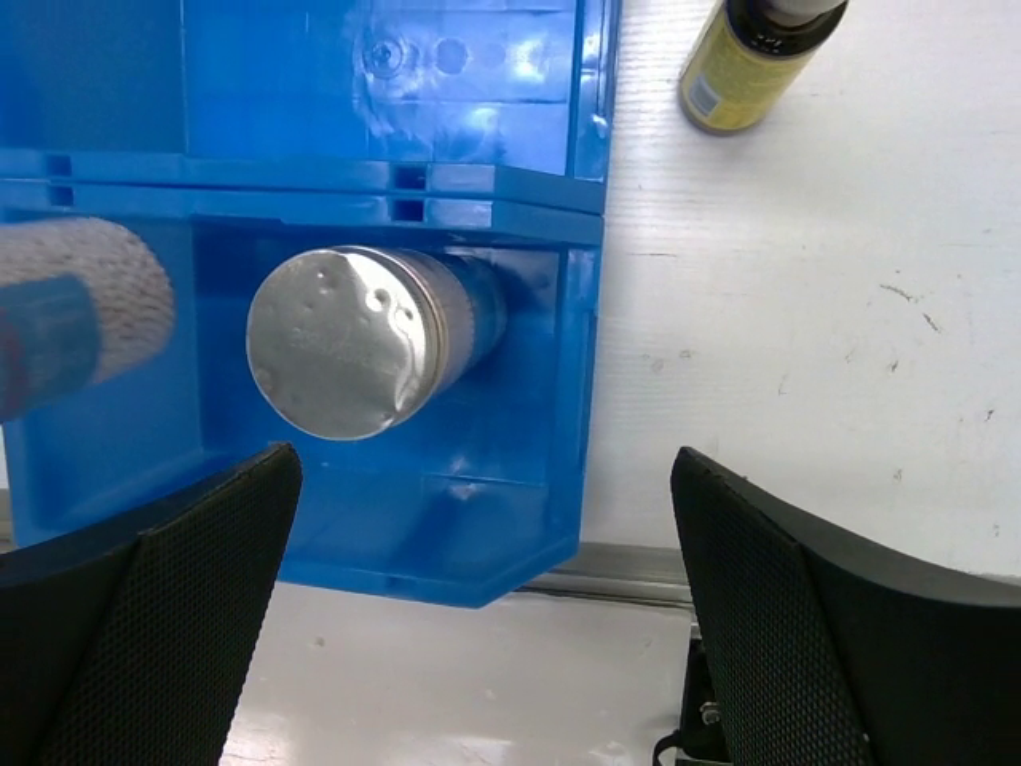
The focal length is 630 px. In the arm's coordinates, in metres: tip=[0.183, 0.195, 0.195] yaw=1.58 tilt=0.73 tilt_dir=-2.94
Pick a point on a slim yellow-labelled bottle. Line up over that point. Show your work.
Slim yellow-labelled bottle: pixel (756, 43)
Going straight down, the gripper lands at: (549, 378)
Gap right in the picture ≈ 0.069 m
Gap up in the picture ≈ 0.117 m
Picture right, in the arm's axes = (cos(yaw), sin(yaw)) = (cos(1.58), sin(1.58)) = (-0.009, 1.000)
Picture up, in the arm's axes = (-sin(yaw), cos(yaw)) = (-1.000, -0.009)
Move = gap right × picture right + gap up × picture up = 0.069 × (-0.009, 1.000) + 0.117 × (-1.000, -0.009) = (-0.118, 0.068) m
Goal = tip + move = (0.183, 0.195) + (-0.118, 0.068) = (0.065, 0.263) m
Length of the move = √((-0.118)² + 0.068²) = 0.136 m
Lined up before moving (within 0.02 m)? 0.136 ≥ 0.02, so no
